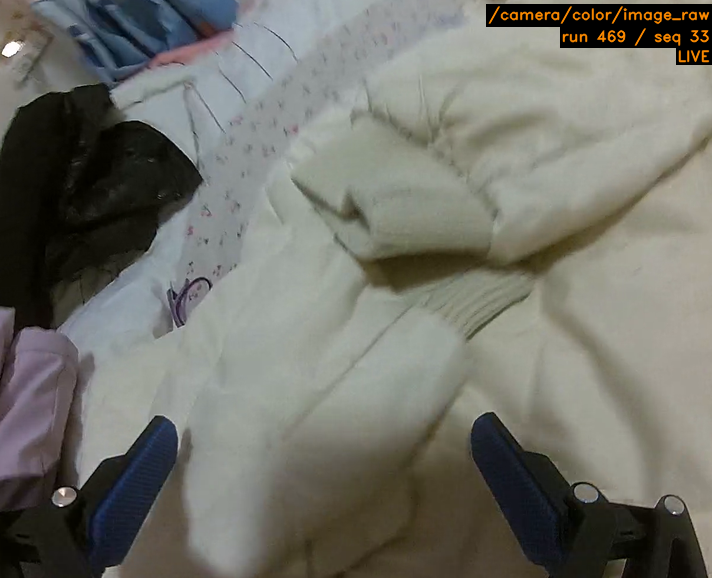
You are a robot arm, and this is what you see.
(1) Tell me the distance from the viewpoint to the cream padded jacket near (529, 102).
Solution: 12.8 cm
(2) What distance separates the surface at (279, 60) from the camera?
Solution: 42.5 cm
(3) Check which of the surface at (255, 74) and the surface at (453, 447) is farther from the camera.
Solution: the surface at (255, 74)
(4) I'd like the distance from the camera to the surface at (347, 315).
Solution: 13.5 cm
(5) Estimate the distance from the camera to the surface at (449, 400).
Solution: 12.9 cm
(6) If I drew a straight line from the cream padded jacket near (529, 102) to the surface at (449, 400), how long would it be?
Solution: 12.8 cm
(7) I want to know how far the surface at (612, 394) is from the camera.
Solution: 10.0 cm
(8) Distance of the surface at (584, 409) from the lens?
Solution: 10.4 cm
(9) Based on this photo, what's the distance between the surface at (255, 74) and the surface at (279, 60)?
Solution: 4.4 cm
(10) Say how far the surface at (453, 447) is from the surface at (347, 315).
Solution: 6.4 cm
